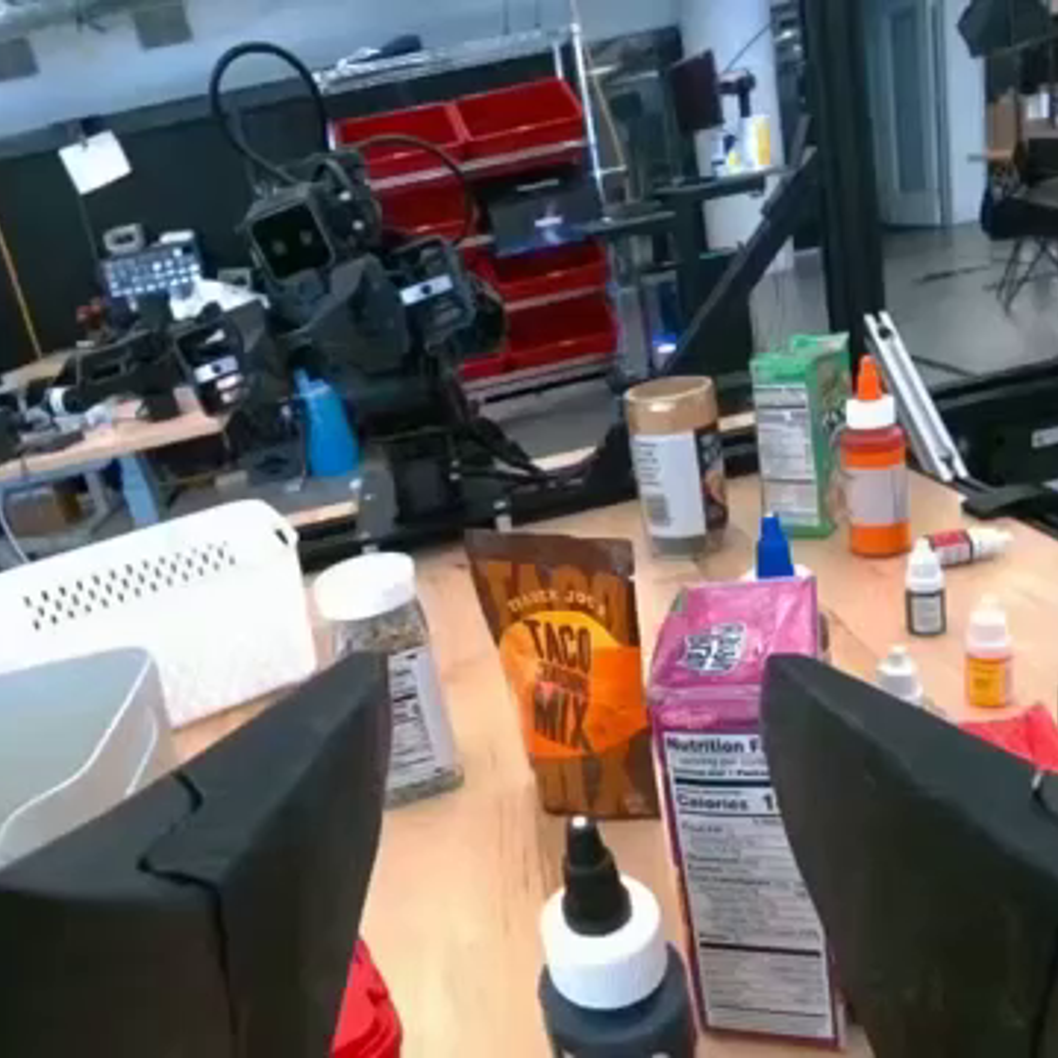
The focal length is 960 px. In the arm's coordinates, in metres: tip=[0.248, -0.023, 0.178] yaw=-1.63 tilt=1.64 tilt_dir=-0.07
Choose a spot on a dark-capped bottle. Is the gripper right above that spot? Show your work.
Dark-capped bottle: at (598, 938)
Going straight down, the gripper lands: below the image
Error right in the image ~ -0.004 m
Error up in the image ~ 0.074 m
Image right, in the arm's axes = (cos(yaw), sin(yaw)) = (cos(-1.63), sin(-1.63)) = (-0.059, -0.998)
Image up, in the arm's axes = (-sin(yaw), cos(yaw)) = (0.998, -0.059)
Move = error right * image right + error up * image up = -0.004 * (-0.059, -0.998) + 0.074 * (0.998, -0.059) = (0.074, 0.000) m
Target = tip + move = (0.248, -0.023) + (0.074, 0.000) = (0.322, -0.023) m
Distance to move = sqrt(0.074**2 + 0.000**2) = 0.074 m
Lined up (within 0.02 m)? 0.074 >= 0.02, so no
